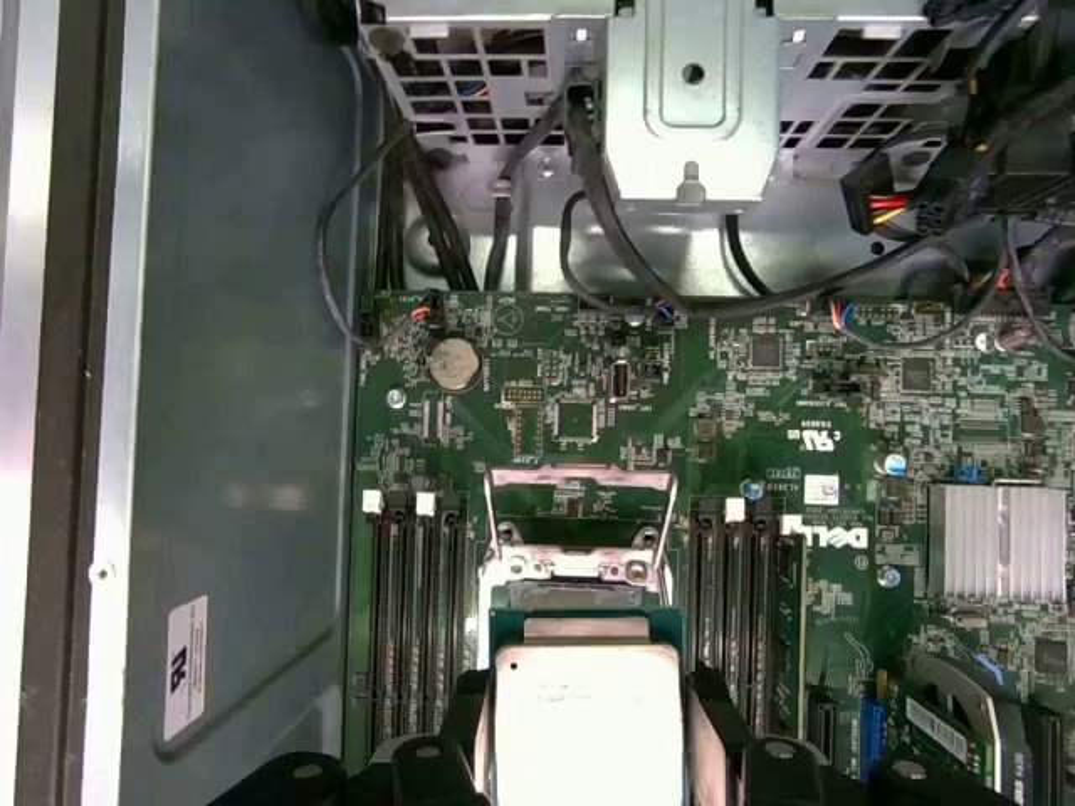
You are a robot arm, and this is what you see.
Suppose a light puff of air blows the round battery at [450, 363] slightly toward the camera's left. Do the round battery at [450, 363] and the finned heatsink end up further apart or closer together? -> further apart
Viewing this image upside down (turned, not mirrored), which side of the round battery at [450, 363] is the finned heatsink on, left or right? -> left
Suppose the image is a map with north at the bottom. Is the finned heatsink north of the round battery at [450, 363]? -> yes
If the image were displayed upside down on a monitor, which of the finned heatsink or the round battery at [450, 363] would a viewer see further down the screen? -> the round battery
